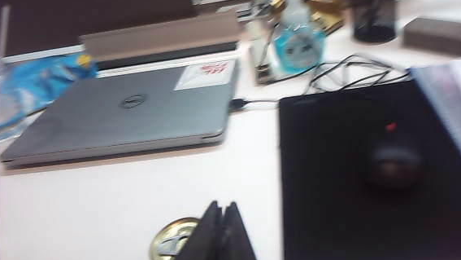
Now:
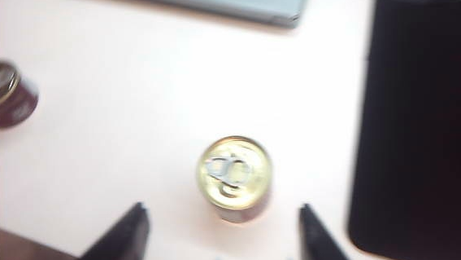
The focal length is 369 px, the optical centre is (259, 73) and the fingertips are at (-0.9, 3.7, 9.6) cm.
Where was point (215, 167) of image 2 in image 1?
[165, 247]
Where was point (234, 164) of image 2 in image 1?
[180, 240]
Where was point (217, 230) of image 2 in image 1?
out of view
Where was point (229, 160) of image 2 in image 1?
[176, 238]
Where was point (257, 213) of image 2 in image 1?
out of view
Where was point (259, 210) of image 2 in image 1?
out of view
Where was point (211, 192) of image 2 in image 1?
out of view
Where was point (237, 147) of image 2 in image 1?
[180, 227]
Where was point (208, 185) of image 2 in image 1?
out of view
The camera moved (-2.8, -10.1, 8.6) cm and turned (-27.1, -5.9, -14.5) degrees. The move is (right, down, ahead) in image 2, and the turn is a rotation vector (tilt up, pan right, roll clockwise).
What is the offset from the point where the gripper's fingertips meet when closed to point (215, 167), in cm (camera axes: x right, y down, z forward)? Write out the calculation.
Match in image 1: (165, 247)
Lens distortion: small
Without the rotation = (165, 247) rotated by (27.1, 5.9, 14.5) degrees = (196, 40)
Disparity in y = 40 - 167 = -127 px
Pixels from centre = 40 - 73 = -33 px
Depth = (focal length * move down - pixels from centre * move ahead) / disparity = (369 * (-10.1) - (-33) * 8.6) / (-127) = (-3726.9 - (-283.8)) / (-127) = -3443.1 / (-127) = 27.1 cm
Right of the camera = (x - centre x) * depth / focal length = (215 - 259) * 27.1 / 369 = -3.2 cm
Down from the camera = (y - centre y) * depth / focal length = (167 - 73) * 27.1 / 369 = 6.9 cm
Offset = (right, down, depth) - fingertips = (-3.2, 6.9, 27.1) - (-0.9, 3.7, 9.6) = (-2.3, 3.2, 17.5) cm
Would the fingertips close on that exact spot? no
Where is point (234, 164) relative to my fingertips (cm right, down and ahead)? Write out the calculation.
Match in image 1: (180, 240)
Lens distortion: small
Without the rotation = (180, 240) rotated by (27.1, 5.9, 14.5) degrees = (209, 38)
Disparity in y = 38 - 164 = -126 px
Pixels from centre = 38 - 73 = -35 px
Depth = (focal length * move down - pixels from centre * move ahead) / disparity = (369 * (-10.1) - (-35) * 8.6) / (-126) = (-3726.9 - (-301)) / (-126) = -3425.9 / (-126) = 27.2 cm
Right of the camera = (x - centre x) * depth / focal length = (234 - 259) * 27.2 / 369 = -1.8 cm
Down from the camera = (y - centre y) * depth / focal length = (164 - 73) * 27.2 / 369 = 6.7 cm
Offset = (right, down, depth) - fingertips = (-1.8, 6.7, 27.2) - (-0.9, 3.7, 9.6) = (-0.9, 3.0, 17.6) cm
Would the fingertips close on that exact spot? no
